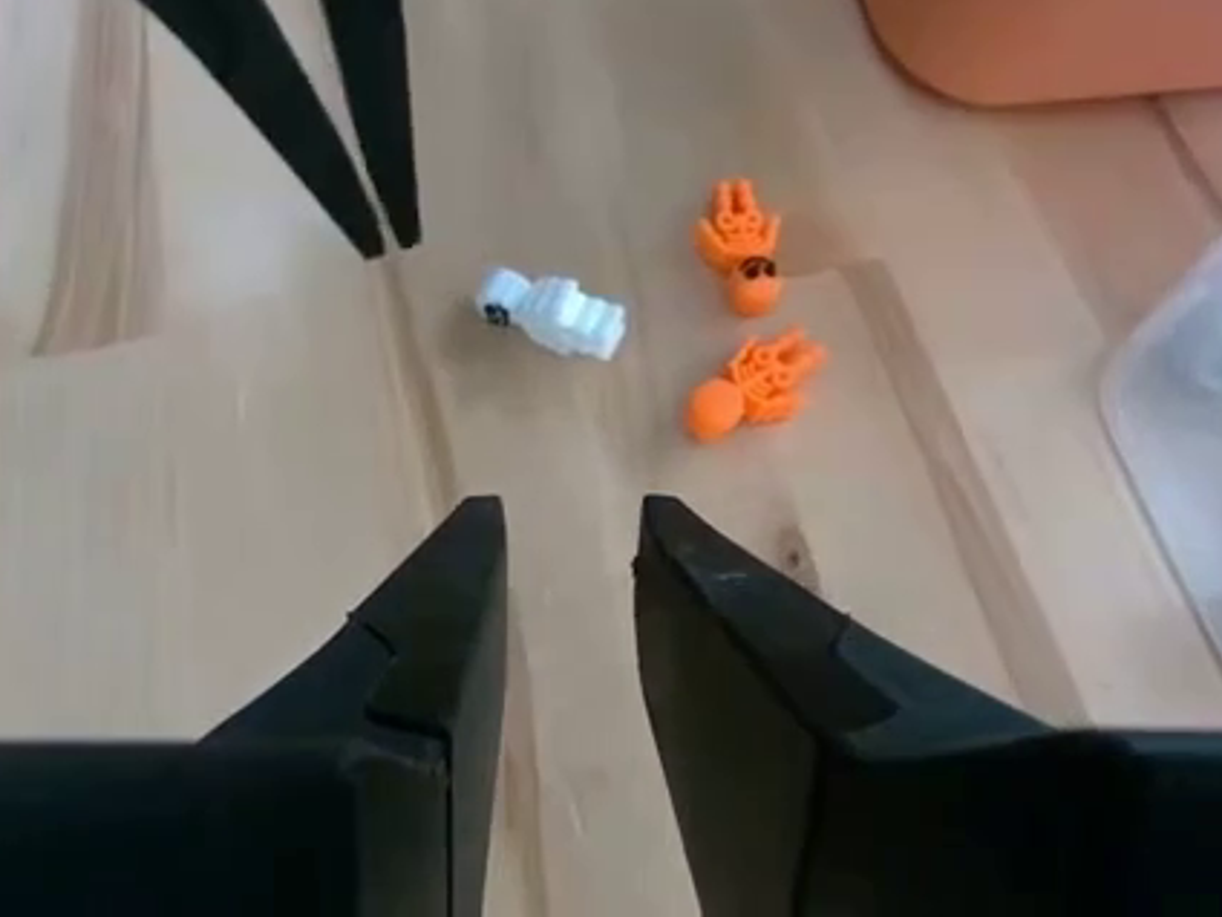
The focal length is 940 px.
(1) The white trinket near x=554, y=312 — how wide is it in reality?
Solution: 0.017 m
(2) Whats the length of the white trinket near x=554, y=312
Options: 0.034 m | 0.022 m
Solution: 0.034 m
